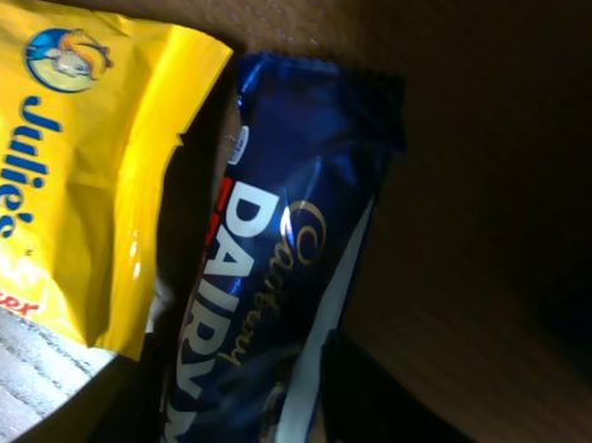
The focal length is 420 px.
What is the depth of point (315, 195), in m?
0.073
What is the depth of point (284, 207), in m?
0.073
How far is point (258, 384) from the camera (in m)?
0.077
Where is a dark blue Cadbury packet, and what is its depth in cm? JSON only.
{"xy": [319, 143], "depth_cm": 7.3}
